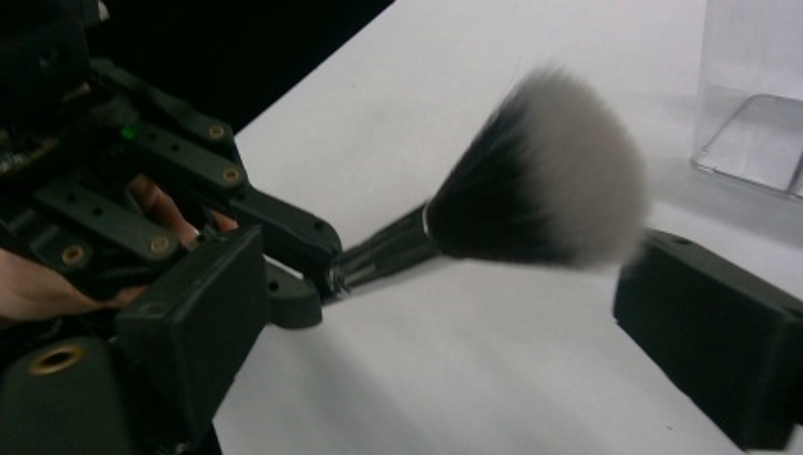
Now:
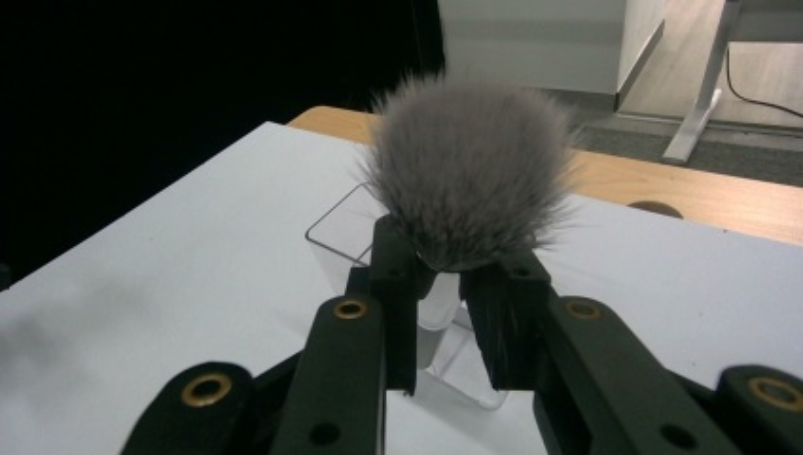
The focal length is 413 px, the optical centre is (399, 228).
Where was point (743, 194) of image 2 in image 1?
out of view
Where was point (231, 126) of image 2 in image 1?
out of view
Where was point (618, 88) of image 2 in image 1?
out of view
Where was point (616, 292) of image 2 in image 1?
out of view
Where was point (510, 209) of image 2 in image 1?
moved
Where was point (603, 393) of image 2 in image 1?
on the gripper
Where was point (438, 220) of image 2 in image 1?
moved
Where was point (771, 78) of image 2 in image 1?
out of view
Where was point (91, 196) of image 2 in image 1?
[268, 73]
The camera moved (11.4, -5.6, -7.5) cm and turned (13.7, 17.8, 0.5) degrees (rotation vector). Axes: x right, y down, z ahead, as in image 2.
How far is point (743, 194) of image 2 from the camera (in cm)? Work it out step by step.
In image 1: out of view, so can't triangulate
Estimated depth ≈ 36.3 cm
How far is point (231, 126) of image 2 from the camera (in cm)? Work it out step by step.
In image 1: out of view, so can't triangulate
Estimated depth ≈ 110.2 cm
